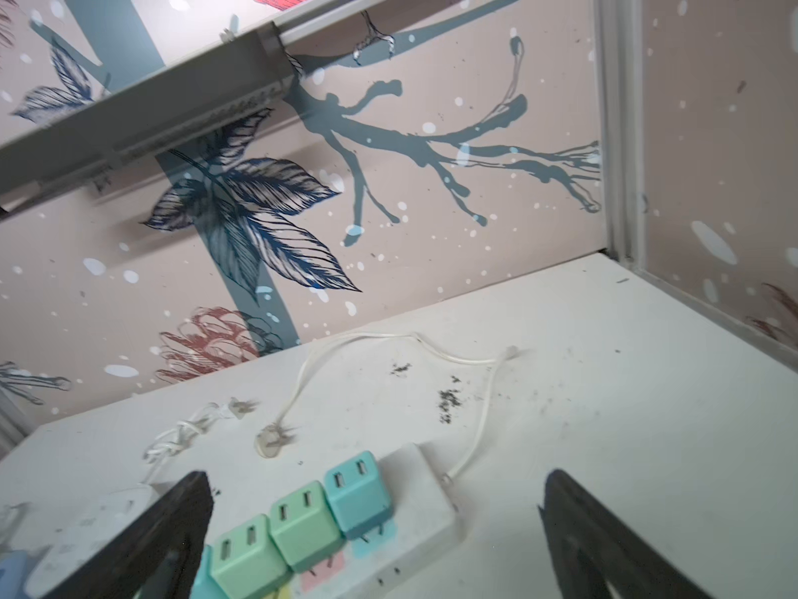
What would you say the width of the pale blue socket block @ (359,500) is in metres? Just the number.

0.040

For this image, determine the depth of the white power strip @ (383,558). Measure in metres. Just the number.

0.238

